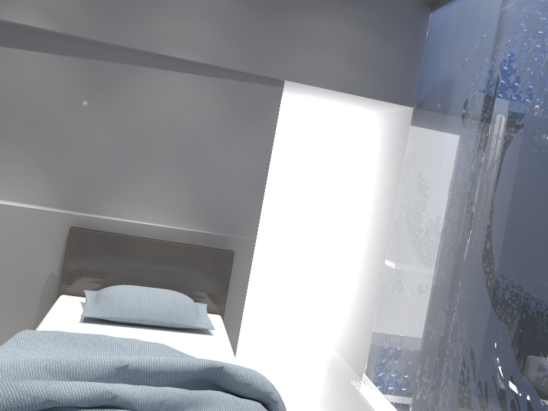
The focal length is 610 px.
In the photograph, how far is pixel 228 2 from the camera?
13.1 ft

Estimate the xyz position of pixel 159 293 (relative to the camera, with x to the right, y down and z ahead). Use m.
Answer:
(-0.66, 0.50, 3.55)

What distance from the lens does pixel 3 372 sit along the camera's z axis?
224cm

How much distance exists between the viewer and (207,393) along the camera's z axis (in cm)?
234

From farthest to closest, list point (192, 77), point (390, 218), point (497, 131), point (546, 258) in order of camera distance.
point (390, 218)
point (192, 77)
point (497, 131)
point (546, 258)

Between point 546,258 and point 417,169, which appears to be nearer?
point 546,258

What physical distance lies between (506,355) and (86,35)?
301 cm

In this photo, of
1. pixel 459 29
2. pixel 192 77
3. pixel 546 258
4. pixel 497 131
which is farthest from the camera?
pixel 192 77

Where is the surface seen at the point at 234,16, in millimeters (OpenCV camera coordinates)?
(-262, -1243, 4007)

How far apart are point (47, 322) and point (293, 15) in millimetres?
2452

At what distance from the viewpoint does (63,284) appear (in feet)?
12.4

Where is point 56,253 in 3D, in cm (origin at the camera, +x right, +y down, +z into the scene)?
(-135, 30, 385)

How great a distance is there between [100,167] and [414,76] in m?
2.24

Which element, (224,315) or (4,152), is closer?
(4,152)

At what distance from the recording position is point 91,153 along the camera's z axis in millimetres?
3971

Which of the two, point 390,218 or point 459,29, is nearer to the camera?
point 459,29

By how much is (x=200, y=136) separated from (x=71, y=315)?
1419 millimetres

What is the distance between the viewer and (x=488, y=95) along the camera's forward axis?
10.7ft

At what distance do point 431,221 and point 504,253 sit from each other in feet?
2.90

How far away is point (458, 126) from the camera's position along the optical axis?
3.59 meters

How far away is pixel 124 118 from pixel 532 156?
2.49m

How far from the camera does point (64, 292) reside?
379 centimetres

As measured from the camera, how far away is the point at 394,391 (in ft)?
12.7
